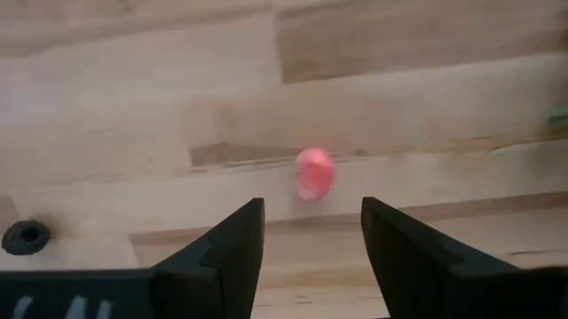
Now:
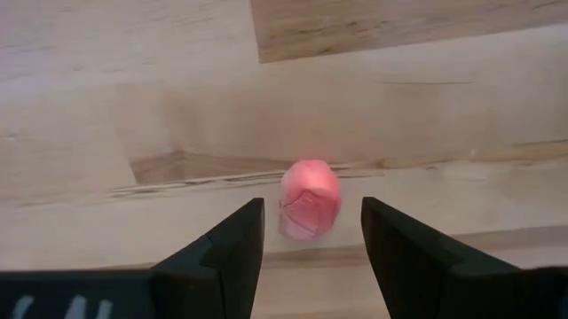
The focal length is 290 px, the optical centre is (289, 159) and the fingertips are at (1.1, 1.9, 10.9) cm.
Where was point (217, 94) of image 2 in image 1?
[254, 103]
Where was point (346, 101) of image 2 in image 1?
[340, 108]
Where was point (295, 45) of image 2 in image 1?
[308, 72]
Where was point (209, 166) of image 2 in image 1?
[245, 152]
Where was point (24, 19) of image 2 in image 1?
[130, 53]
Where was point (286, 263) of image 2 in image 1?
[293, 228]
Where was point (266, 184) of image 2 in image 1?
[283, 166]
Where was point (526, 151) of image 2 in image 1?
[457, 145]
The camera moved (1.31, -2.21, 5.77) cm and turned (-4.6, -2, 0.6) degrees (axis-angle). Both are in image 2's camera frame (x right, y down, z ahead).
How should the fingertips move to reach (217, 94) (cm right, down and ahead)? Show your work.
Same point in image 1: (254, 103)
Lens distortion: small
Corrected for the turn = (254, 103) rotated by (4.6, 2, -0.6) degrees = (263, 79)
Parallax in x = 263 − 217 = 46 px
Pixels from centre = 263 − 289 = -26 px
Depth = (focal length × move right − pixels from centre × move ahead) ÷ parallax = (290 × 1.31 − (-26) × 5.77) ÷ 46 = (379.9 − (-150.02)) ÷ 46 = 529.92 ÷ 46 = 11.5 cm
Right of the camera = (x − centre x) × depth ÷ focal length = (217 − 289) × 11.5 ÷ 290 = -2.9 cm
Down from the camera = (y − centre y) × depth ÷ focal length = (94 − 159) × 11.5 ÷ 290 = -2.6 cm
From the fingertips = (right, down, depth) − fingertips = (-2.9, -2.6, 11.5) − (1.1, 1.9, 10.9) = (-4.0, -4.5, 0.6) cm
Between the fingers? no
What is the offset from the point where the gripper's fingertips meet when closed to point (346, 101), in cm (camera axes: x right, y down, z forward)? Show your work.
Same point in image 1: (340, 108)
Lens distortion: small
Corrected for the turn = (340, 108) rotated by (4.6, 2, -0.6) degrees = (351, 83)
Parallax in y = 83 − 101 = -18 px
Pixels from centre = 83 − 159 = -76 px
Depth = (focal length × move down − pixels from centre × move ahead) ÷ parallax = (290 × (-2.21) − (-76) × 5.77) ÷ (-18) = (-640.9 − (-438.52)) ÷ (-18) = -202.38 ÷ (-18) = 11.2 cm
Right of the camera = (x − centre x) × depth ÷ focal length = (346 − 289) × 11.2 ÷ 290 = 2.2 cm
Down from the camera = (y − centre y) × depth ÷ focal length = (101 − 159) × 11.2 ÷ 290 = -2.2 cm
From the fingertips = (right, down, depth) − fingertips = (2.2, -2.2, 11.2) − (1.1, 1.9, 10.9) = (1.1, -4.1, 0.3) cm
Between the fingers? no
